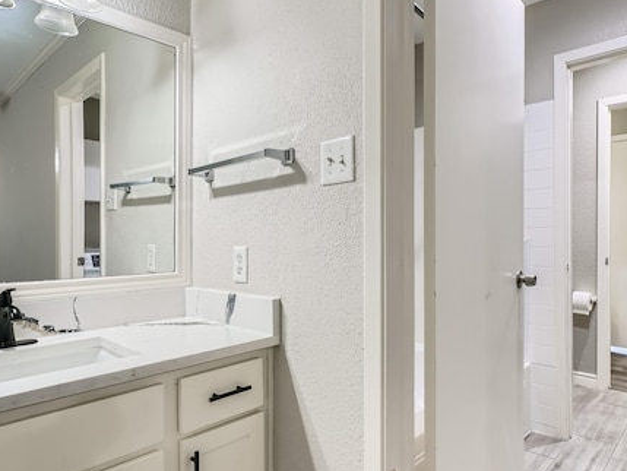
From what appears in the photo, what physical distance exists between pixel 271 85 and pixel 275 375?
826 millimetres

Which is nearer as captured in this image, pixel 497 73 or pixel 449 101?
pixel 449 101

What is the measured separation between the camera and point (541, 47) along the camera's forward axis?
221 centimetres

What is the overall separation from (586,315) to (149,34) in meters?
3.06

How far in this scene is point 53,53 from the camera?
138cm

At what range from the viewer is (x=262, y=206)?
1.25 metres

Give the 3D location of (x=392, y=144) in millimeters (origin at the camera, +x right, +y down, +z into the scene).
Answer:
(183, -208, 926)

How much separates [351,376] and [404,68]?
2.41ft

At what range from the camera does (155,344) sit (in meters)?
1.15

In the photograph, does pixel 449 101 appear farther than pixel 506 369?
No

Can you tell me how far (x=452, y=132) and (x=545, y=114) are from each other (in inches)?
57.5

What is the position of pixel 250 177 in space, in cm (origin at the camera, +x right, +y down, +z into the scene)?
(-18, -18, 130)

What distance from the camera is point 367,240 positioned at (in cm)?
94

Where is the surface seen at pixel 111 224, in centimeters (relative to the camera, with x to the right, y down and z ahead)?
(-64, -4, 147)

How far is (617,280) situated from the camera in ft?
11.6

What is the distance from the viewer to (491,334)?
4.30 ft

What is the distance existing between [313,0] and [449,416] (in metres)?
1.18

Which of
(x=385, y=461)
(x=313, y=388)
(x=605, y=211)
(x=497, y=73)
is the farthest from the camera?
(x=605, y=211)

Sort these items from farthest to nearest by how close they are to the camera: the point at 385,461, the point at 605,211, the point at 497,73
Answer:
the point at 605,211
the point at 497,73
the point at 385,461

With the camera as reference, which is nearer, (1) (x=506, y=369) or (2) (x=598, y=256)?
(1) (x=506, y=369)

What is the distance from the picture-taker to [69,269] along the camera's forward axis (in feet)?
4.55

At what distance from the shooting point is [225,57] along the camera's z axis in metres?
1.42

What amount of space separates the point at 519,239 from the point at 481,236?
15.3 inches
